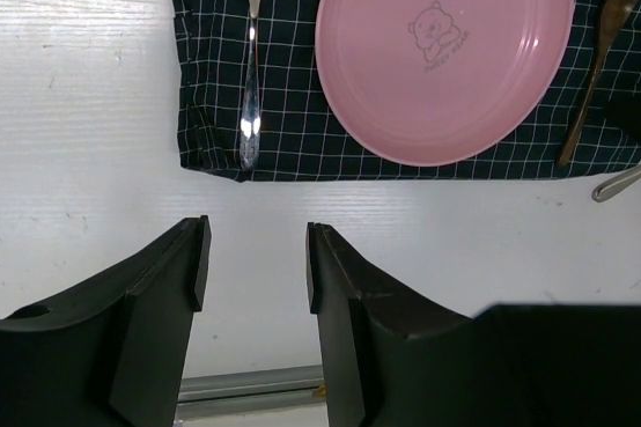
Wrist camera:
With respect to the TCP, which is closer, the plate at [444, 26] or the spoon? Use a full sentence. Of the plate and the spoon, the one with less distance to the fingertips is the plate.
Relative to where the hand is now, is the fork left or right? Use a full sentence. The side of the gripper that the fork is on is the left.
please estimate depth for the fork
Use a full sentence. The depth of the fork is 13 inches.
